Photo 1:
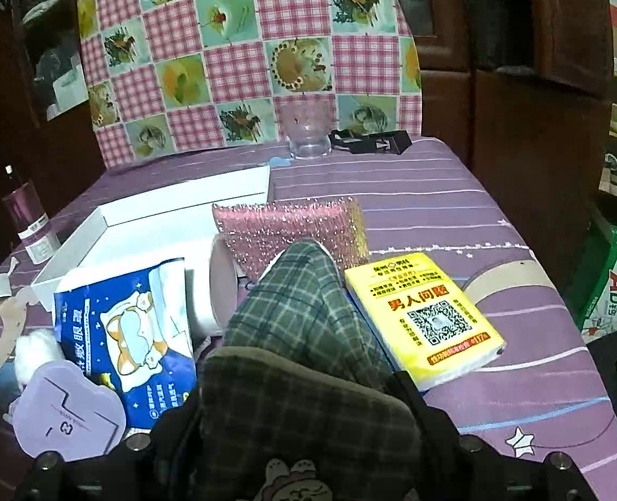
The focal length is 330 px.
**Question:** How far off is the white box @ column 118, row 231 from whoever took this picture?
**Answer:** 16.4 in

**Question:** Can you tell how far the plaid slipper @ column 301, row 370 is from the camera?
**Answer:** 3.4 in

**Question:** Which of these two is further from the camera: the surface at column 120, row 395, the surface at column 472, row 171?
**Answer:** the surface at column 472, row 171

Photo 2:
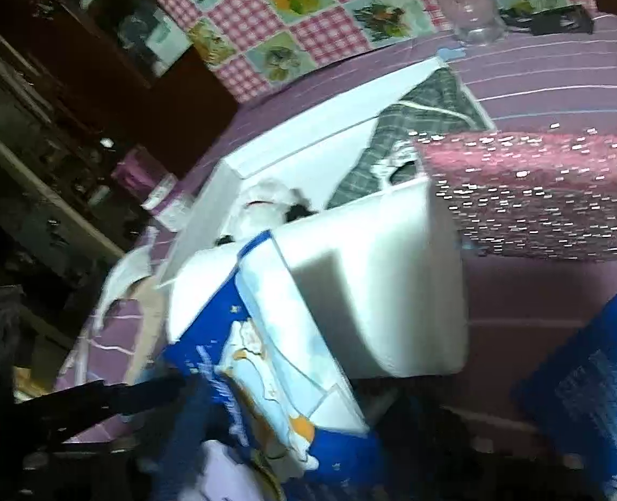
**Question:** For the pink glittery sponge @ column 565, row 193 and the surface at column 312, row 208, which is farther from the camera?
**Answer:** the surface at column 312, row 208

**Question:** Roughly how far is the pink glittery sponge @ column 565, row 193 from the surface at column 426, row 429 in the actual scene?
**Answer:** 3.1 in

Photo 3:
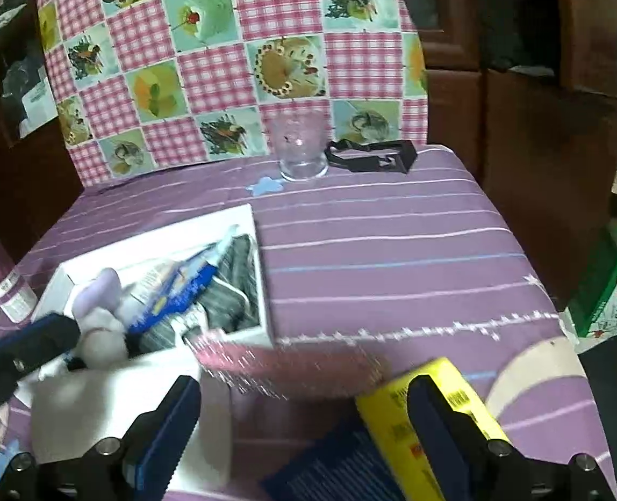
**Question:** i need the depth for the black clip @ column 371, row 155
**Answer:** 20.2 in

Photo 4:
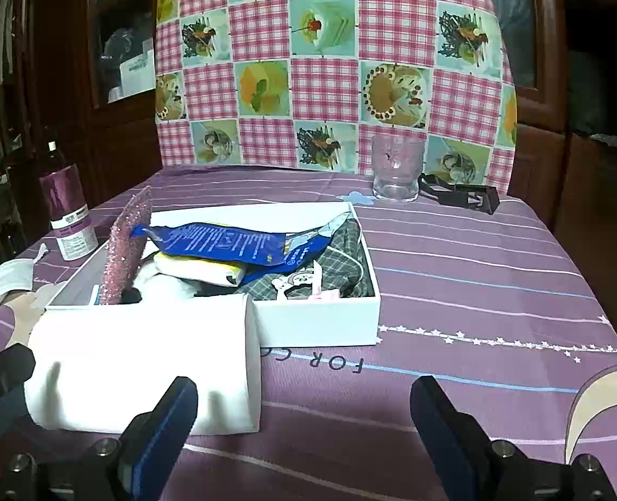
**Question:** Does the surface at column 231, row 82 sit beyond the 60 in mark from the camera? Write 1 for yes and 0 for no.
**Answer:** 0

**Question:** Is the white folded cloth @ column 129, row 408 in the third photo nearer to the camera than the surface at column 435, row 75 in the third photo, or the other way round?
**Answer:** the white folded cloth @ column 129, row 408 in the third photo

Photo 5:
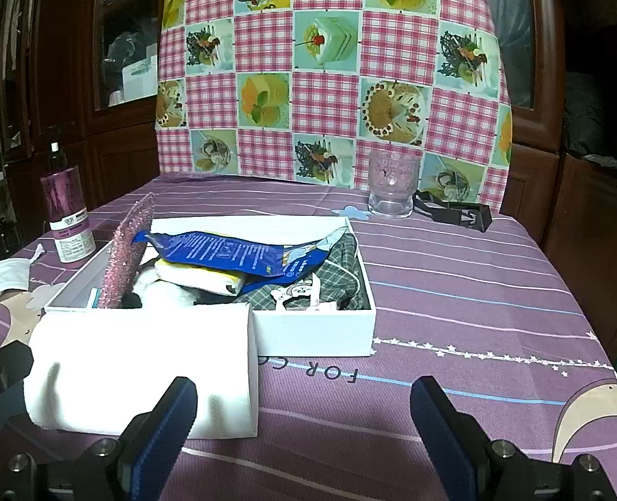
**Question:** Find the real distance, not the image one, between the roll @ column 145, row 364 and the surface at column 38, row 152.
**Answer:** 50.2 in

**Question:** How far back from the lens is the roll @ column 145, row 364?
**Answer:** 5.6 in

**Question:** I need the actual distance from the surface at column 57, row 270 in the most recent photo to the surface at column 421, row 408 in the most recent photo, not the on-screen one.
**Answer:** 18.0 in

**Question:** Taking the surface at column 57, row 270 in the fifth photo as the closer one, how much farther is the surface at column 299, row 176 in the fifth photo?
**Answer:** 12.5 in

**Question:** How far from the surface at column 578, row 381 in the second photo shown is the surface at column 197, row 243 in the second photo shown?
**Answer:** 12.1 in

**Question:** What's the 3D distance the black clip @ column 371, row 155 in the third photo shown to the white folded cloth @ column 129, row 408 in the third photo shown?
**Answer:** 18.9 in

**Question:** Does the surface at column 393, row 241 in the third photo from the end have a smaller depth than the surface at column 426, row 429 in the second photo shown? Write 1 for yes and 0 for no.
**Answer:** 0

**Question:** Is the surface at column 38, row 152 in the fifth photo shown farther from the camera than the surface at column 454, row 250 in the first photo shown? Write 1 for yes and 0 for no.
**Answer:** 1

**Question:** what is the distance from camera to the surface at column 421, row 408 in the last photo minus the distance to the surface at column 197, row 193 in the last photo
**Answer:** -21.3 in

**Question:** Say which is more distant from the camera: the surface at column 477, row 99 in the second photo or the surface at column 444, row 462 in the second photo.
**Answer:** the surface at column 477, row 99 in the second photo

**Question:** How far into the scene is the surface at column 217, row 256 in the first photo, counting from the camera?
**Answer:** 8.6 in

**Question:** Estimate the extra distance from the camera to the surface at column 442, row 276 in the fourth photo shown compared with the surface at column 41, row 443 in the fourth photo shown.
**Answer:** 6.4 in

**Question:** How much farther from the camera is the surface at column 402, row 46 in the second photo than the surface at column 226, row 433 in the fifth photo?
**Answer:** 12.4 in

